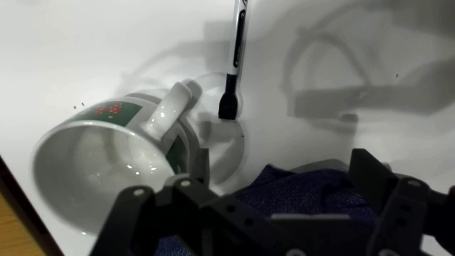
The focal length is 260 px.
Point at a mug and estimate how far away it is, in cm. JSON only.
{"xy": [116, 148], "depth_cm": 26.5}
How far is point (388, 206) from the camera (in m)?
0.09
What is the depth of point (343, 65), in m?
0.24
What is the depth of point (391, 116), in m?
0.26
